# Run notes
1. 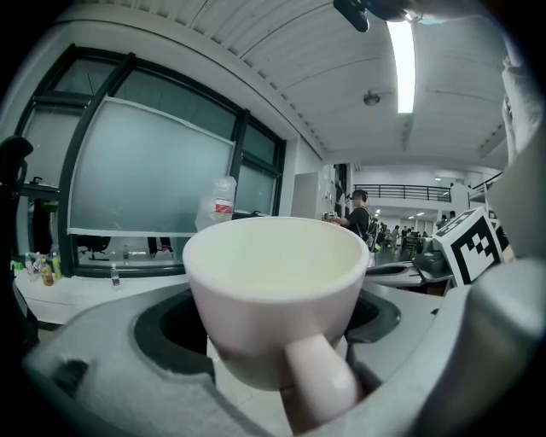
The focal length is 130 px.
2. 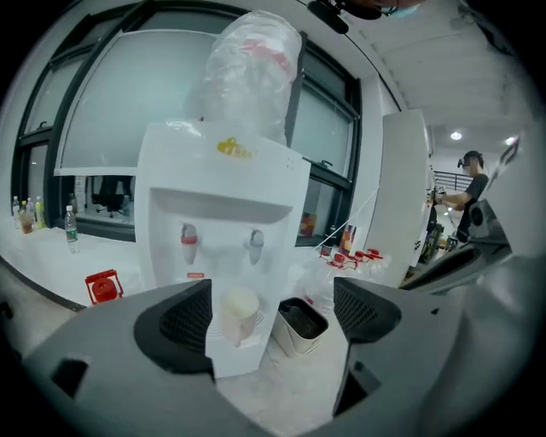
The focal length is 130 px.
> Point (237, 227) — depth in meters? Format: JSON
{"answer_m": 0.24}
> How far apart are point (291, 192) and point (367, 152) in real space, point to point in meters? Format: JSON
{"answer_m": 1.36}
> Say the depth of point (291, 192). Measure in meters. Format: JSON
{"answer_m": 0.23}
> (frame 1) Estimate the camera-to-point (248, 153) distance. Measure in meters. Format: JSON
{"answer_m": 1.60}
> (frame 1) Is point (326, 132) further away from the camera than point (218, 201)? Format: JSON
{"answer": true}
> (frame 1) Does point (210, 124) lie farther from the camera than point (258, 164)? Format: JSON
{"answer": false}
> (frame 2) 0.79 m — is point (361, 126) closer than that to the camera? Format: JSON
{"answer": false}
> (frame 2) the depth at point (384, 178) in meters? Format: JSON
{"answer_m": 0.92}
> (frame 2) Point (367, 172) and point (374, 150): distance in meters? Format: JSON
{"answer_m": 0.24}
